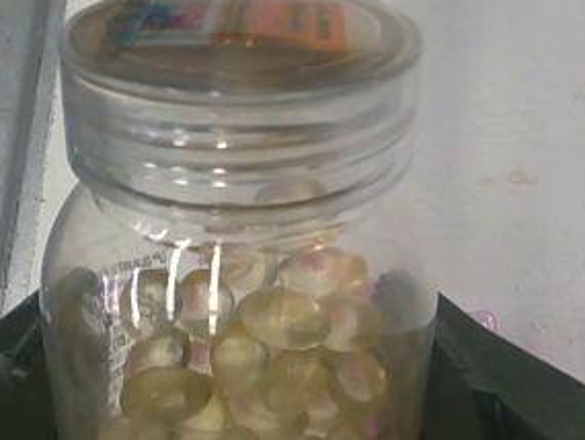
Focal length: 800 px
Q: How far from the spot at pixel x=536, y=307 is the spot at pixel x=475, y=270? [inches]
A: 1.0in.
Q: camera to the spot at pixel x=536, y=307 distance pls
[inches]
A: 12.0in.
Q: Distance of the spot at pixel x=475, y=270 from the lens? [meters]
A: 0.312m.
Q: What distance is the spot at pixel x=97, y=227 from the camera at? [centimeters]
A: 8.4cm.
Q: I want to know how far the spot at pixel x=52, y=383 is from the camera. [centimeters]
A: 10.5cm.
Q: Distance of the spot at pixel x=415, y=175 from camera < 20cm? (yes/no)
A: No.
